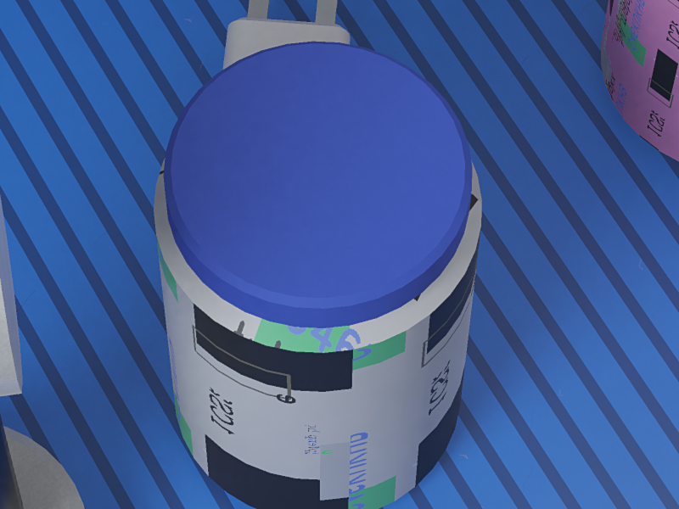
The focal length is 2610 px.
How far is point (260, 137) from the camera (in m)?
0.677
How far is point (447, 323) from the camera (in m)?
0.693
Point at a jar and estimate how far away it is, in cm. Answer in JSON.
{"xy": [317, 275], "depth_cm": 65.8}
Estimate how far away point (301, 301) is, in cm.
65.5
